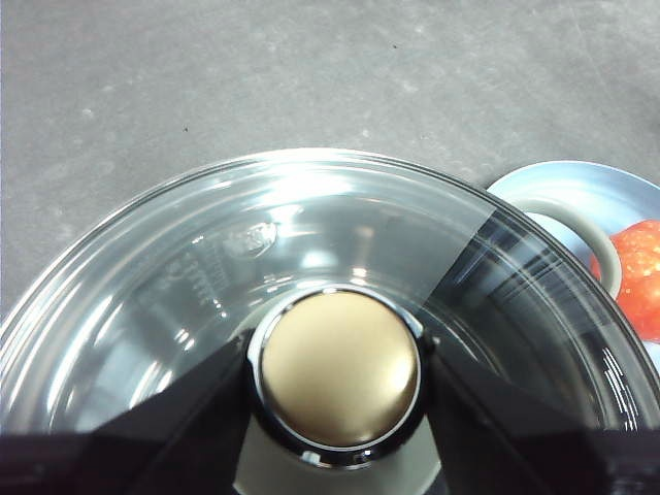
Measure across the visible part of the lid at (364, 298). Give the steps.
True size ≈ 22.9 cm
Endpoints: (23, 298), (608, 298)
Size in pixels = 608 - 23 = 585 px
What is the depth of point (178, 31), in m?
0.48
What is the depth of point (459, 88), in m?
0.46
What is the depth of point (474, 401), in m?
0.09
